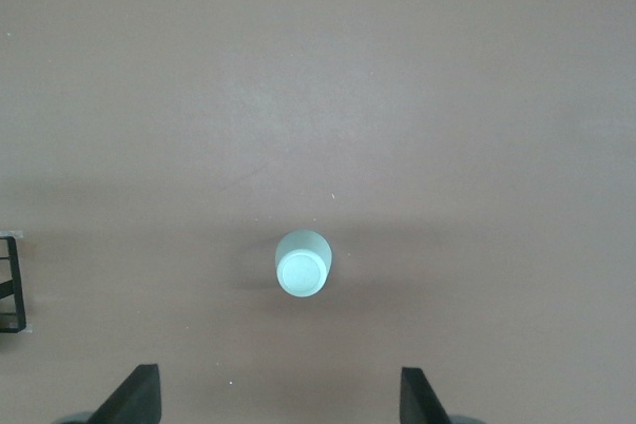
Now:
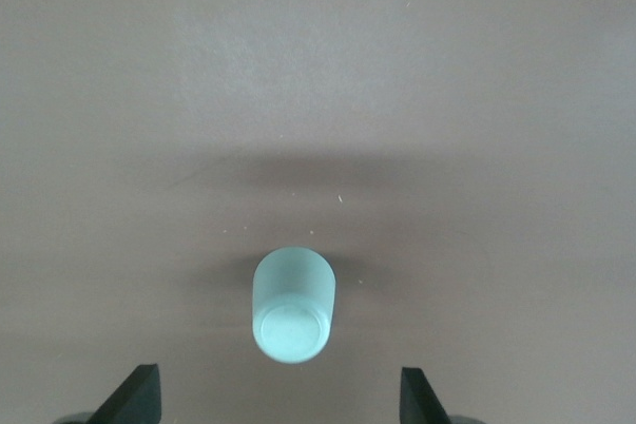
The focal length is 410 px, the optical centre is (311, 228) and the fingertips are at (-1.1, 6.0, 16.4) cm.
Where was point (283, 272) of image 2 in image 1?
[297, 239]
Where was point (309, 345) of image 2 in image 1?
[313, 283]
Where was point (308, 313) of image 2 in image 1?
[313, 261]
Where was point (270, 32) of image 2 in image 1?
[286, 91]
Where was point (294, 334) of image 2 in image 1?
[303, 275]
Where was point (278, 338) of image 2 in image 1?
[293, 277]
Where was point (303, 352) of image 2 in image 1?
[309, 288]
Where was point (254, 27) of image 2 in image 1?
[276, 89]
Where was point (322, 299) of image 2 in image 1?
[322, 255]
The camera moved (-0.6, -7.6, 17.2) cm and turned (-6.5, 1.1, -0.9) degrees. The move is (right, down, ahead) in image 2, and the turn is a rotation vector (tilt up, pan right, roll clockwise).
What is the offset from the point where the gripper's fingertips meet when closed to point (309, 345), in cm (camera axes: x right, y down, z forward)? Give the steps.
Same point in image 1: (313, 283)
Lens distortion: small
Corrected for the turn = (313, 283) rotated by (6.5, -1.1, 0.9) degrees = (305, 236)
Parallax in y = 236 - 345 = -109 px
Pixels from centre = 236 - 228 = 8 px
Depth = (focal length · move down - pixels from centre · move ahead) / parallax = (410 · (-7.6) - 8 · 17.2) / (-109) = (-3116 - 137.6) / (-109) = -3253.6 / (-109) = 29.8 cm
Right of the camera = (x - centre x) · depth / focal length = (309 - 311) · 29.8 / 410 = -0.1 cm
Down from the camera = (y - centre y) · depth / focal length = (345 - 228) · 29.8 / 410 = 8.5 cm
Offset = (right, down, depth) - fingertips = (-0.1, 8.5, 29.8) - (-1.1, 6.0, 16.4) = (1.0, 2.5, 13.4) cm
If I closed now, would that point be between the fingertips? no
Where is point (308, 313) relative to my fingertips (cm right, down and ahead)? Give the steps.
Same point in image 1: (313, 261)
Lens distortion: small
Corrected for the turn = (313, 261) rotated by (6.5, -1.1, 0.9) degrees = (305, 214)
Parallax in y = 214 - 313 = -99 px
Pixels from centre = 214 - 228 = -14 px
Depth = (focal length · move down - pixels from centre · move ahead) / parallax = (410 · (-7.6) - (-14) · 17.2) / (-99) = (-3116 - (-240.8)) / (-99) = -2875.2 / (-99) = 29.0 cm
Right of the camera = (x - centre x) · depth / focal length = (308 - 311) · 29.0 / 410 = -0.2 cm
Down from the camera = (y - centre y) · depth / focal length = (313 - 228) · 29.0 / 410 = 6.0 cm
Offset = (right, down, depth) - fingertips = (-0.2, 6.0, 29.0) - (-1.1, 6.0, 16.4) = (0.9, 0.0, 12.6) cm
If I closed now, would that point be between the fingertips? no
